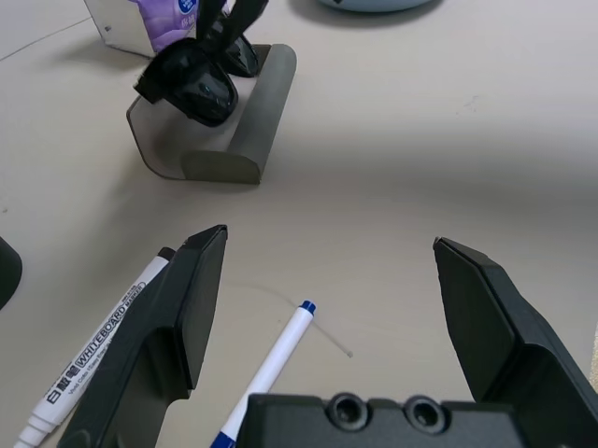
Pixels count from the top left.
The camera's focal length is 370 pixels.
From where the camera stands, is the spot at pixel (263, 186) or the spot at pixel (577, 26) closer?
The spot at pixel (263, 186)
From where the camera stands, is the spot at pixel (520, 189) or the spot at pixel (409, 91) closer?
The spot at pixel (520, 189)
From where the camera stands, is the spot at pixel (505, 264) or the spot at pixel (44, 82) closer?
The spot at pixel (505, 264)
